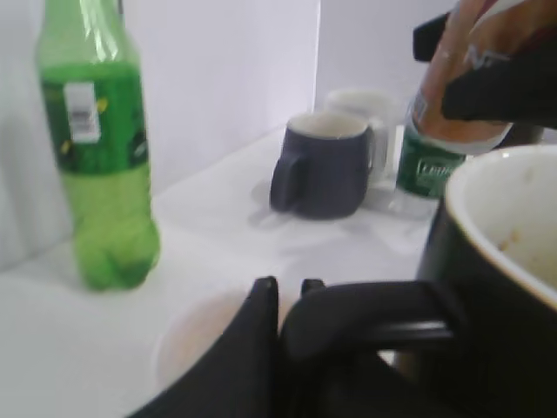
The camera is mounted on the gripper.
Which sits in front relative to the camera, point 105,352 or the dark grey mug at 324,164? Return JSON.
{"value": "point 105,352"}
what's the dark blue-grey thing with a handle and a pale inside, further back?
that's a mug.
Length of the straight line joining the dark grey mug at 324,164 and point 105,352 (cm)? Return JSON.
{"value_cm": 22.8}
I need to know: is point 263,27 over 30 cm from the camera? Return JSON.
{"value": true}
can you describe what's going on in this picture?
a white surface holds a green bottle on the left, with a dark mug and a paler mug further back. on the right there's a pinkish-orange container with a green label, and a big rim of something dark outside and white inside close to the camera. black gripper parts show at the bottom and the top right.
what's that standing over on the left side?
it's a green plastic bottle with a dark label band.
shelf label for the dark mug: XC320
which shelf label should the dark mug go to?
it should go to XC320.
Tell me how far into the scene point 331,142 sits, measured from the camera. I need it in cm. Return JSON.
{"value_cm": 38.1}
